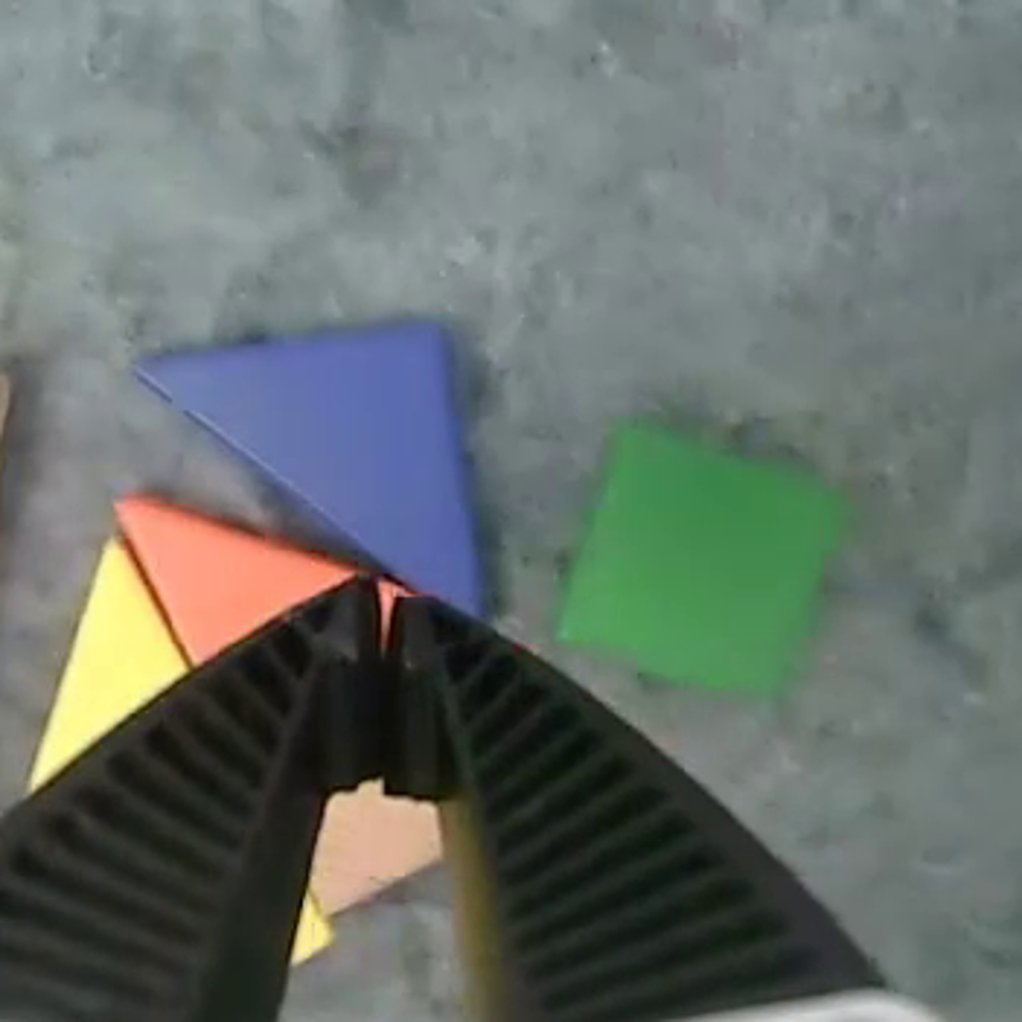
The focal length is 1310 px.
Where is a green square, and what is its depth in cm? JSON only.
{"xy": [700, 554], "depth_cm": 19.5}
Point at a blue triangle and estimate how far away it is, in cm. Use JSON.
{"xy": [350, 444], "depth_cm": 19.1}
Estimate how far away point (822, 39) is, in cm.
20.6
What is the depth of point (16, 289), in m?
0.197
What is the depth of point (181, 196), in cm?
19.9
